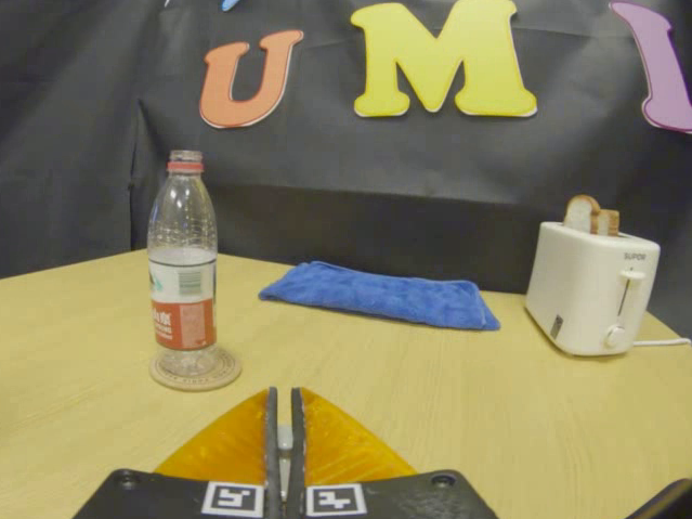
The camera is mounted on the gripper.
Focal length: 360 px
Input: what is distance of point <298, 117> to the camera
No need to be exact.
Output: 69 centimetres
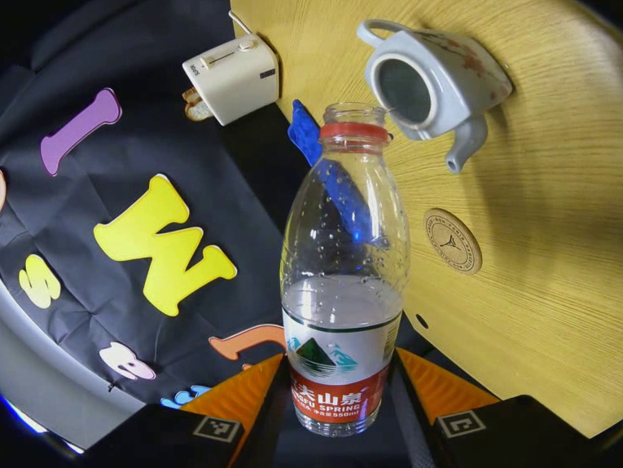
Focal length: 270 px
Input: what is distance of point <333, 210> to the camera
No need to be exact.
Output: 10 centimetres
